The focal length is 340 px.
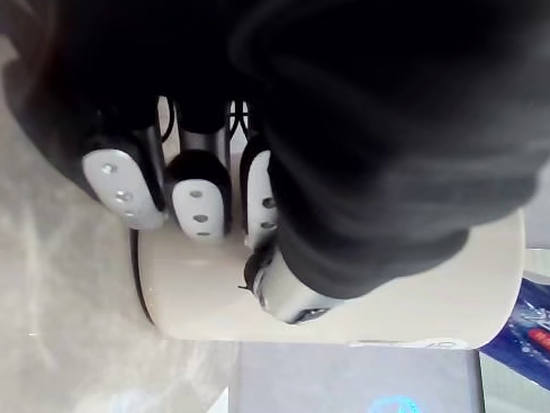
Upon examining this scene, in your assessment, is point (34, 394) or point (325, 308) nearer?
point (34, 394)

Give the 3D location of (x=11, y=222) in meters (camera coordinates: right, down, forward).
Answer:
(-0.061, 0.004, 0.075)

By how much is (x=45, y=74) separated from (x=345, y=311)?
129 mm

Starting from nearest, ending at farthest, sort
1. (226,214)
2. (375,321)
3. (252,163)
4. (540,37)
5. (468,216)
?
1. (540,37)
2. (468,216)
3. (252,163)
4. (226,214)
5. (375,321)

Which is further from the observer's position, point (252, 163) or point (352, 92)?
point (252, 163)

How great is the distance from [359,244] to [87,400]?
0.10 m

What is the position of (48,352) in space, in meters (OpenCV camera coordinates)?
(-0.061, 0.039, 0.084)

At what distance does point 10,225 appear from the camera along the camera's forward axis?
0.243ft

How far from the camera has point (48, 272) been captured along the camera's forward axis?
86 millimetres

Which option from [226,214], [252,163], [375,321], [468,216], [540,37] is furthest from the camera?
[375,321]

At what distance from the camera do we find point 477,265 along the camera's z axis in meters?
0.13

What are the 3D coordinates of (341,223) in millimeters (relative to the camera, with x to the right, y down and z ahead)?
(13, 4, 68)

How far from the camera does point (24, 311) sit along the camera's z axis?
7.6 centimetres

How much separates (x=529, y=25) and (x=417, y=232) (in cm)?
3.6

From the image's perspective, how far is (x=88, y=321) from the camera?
102 millimetres

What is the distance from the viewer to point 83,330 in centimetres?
9.9

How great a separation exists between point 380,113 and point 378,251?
3.1cm

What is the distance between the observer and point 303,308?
0.343ft

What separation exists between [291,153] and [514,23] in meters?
0.04

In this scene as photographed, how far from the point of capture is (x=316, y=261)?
7.9 cm

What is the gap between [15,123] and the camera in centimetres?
7.7

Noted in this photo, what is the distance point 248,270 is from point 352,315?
0.165ft

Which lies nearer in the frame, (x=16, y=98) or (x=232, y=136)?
(x=16, y=98)
